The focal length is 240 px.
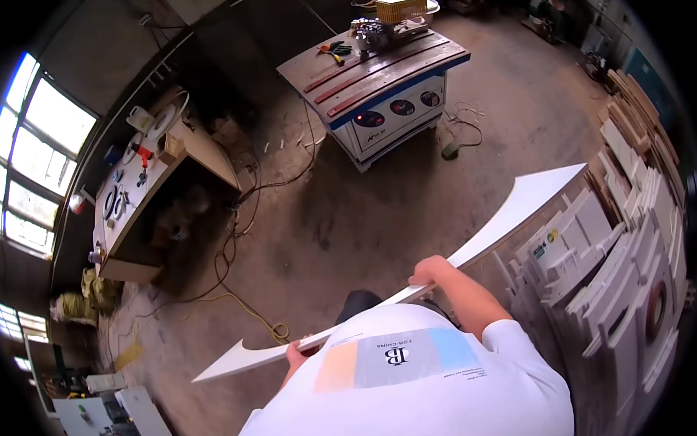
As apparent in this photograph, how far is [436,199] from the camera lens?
159.3 centimetres

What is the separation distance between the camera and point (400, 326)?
1.088ft

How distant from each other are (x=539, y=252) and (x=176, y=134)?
236.4 cm

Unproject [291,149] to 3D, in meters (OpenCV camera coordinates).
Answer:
(-0.498, -0.602, 1.959)

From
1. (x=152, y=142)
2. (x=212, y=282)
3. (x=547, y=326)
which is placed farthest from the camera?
(x=212, y=282)

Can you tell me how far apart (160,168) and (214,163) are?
467 millimetres

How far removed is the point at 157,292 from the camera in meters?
1.781

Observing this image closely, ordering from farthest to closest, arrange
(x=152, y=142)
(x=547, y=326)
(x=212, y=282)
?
(x=212, y=282)
(x=152, y=142)
(x=547, y=326)

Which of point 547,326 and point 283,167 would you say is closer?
point 547,326

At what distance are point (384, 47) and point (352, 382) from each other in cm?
149.5

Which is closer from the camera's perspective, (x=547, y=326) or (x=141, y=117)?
(x=547, y=326)

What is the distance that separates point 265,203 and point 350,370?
176.6cm

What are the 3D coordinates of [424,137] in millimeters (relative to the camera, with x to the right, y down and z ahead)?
(614, -653, 1757)

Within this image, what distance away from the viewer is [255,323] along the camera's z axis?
5.091 ft

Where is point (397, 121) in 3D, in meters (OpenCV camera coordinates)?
(0.303, -0.594, 1.342)

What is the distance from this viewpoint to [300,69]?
116.2 cm

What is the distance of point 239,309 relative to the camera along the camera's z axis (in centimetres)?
160.7

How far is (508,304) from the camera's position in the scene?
1.106 metres

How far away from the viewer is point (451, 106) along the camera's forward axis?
180.3 centimetres

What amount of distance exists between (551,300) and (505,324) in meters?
0.842

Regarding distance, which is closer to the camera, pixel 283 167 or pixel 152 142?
pixel 152 142

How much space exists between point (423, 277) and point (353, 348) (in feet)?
1.150

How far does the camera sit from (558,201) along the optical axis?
1216mm
